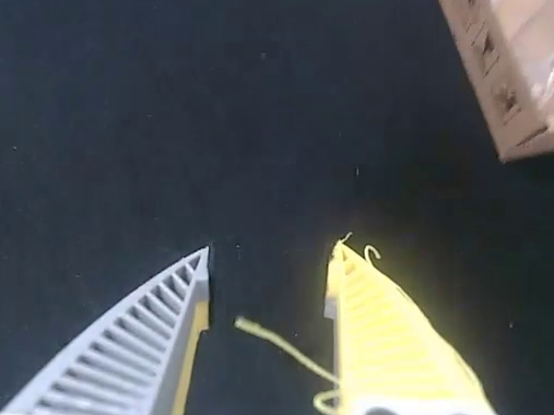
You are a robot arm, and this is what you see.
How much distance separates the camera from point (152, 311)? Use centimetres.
The distance from the camera to point (152, 311) is 10.9 centimetres.
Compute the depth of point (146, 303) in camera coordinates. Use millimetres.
The depth of point (146, 303) is 110 millimetres.
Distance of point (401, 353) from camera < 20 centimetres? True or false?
true
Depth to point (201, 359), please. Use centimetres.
From the lens, point (201, 359) is about 26.5 centimetres away.
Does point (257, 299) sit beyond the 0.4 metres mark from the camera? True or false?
false
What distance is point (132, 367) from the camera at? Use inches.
Looking through the camera, point (132, 367) is about 3.6 inches away.
